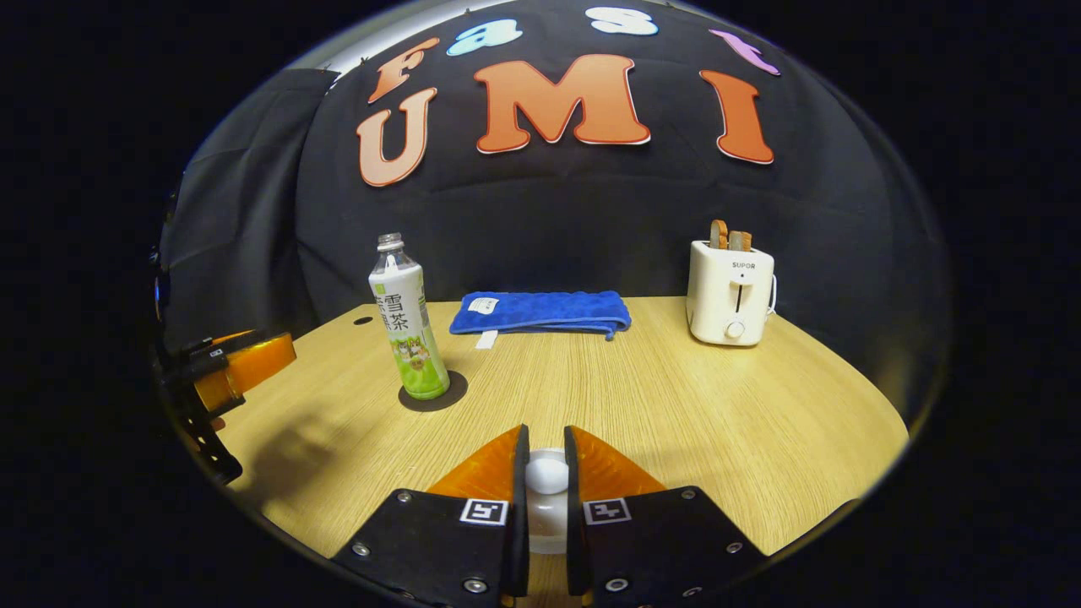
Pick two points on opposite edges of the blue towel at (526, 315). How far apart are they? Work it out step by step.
Actual span ≈ 36.3 cm
Edge pixels: (456, 315), (629, 315)
Apparent span = 629 - 456 = 173 px
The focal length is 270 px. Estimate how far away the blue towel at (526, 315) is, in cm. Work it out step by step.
Depth = focal length × actual span / apparent span = 270 × 36.3 / 173 = 56.7 cm
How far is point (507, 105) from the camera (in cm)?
45.8
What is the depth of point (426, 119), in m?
0.480
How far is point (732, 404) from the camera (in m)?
0.244
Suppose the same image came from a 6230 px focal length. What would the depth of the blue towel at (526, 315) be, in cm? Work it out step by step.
Depth = focal length × actual span / apparent span = 6230 × 36.3 / 173 = 1307.2 cm
